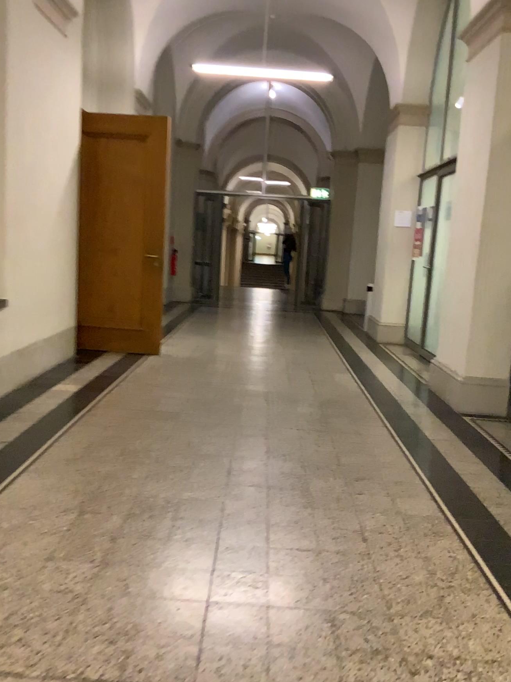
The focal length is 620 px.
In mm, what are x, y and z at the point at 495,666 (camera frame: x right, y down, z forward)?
(697, 943, 1840)

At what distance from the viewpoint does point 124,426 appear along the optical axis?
3.81 m

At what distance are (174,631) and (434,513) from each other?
143 cm

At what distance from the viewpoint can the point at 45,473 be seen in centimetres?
302

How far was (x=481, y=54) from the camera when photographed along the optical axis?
4.63m

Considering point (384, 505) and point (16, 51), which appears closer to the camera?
point (384, 505)

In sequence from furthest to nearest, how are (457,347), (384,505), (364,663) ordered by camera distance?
1. (457,347)
2. (384,505)
3. (364,663)

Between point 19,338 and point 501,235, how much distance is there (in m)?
3.66

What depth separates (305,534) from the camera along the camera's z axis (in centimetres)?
258

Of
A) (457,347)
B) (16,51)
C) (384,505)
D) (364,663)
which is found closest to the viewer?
(364,663)

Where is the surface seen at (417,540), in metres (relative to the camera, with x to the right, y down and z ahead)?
(0.66, 0.82, 2.59)

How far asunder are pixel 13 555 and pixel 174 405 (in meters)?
2.11

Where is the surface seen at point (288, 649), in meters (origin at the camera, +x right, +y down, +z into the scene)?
(0.10, 0.90, 1.86)

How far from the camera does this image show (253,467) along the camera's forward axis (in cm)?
329

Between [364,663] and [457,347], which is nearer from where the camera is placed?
[364,663]

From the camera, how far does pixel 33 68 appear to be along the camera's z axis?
4393 mm

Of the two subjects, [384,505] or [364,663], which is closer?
[364,663]

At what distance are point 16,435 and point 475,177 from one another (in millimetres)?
3729

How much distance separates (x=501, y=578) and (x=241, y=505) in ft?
3.60

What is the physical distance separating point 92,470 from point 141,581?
105 centimetres

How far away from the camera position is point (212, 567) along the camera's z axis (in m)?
2.28

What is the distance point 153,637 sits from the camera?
1.87 meters

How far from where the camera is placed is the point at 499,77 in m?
4.58
